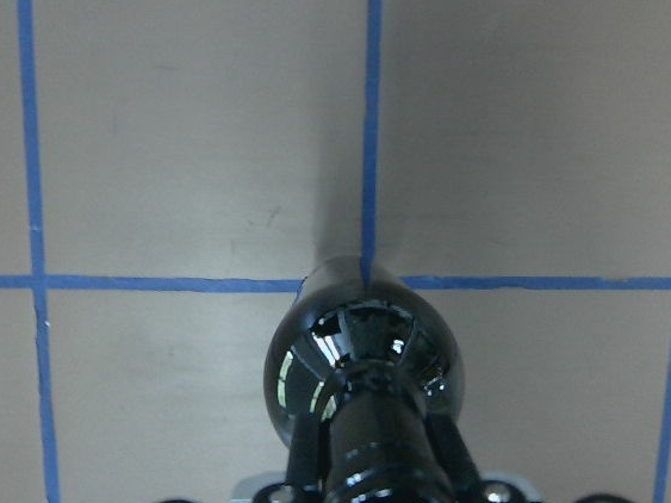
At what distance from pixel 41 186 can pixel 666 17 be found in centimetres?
46.1

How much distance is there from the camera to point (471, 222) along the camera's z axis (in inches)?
16.05

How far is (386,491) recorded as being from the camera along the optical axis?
10.6 centimetres

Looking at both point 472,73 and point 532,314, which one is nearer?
point 472,73

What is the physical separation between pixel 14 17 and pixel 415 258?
1.071 feet

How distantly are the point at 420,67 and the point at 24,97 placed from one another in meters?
0.278

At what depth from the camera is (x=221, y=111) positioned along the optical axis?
1.275 feet

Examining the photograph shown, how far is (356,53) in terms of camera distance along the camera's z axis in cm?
38.5

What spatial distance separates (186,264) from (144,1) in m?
0.184

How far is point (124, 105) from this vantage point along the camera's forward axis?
1.265 ft

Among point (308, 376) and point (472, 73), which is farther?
point (472, 73)

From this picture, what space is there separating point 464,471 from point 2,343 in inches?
15.64

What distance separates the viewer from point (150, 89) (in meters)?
0.385

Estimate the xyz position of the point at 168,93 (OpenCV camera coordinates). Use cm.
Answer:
(-11.7, -11.1, 38.5)

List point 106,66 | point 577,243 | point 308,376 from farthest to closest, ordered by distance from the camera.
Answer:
point 577,243 → point 106,66 → point 308,376

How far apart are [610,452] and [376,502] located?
16.22 inches

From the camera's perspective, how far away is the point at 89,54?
1.245ft

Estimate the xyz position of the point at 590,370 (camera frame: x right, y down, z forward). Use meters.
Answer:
(0.198, 0.092, 0.429)

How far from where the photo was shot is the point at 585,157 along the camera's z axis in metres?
0.403

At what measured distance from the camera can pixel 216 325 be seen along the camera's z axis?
41.3 cm

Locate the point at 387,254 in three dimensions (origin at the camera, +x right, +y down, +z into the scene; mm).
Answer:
(39, 2, 409)

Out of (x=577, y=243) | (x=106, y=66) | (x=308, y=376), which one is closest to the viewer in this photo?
(x=308, y=376)

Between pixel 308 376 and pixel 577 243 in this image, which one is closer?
pixel 308 376
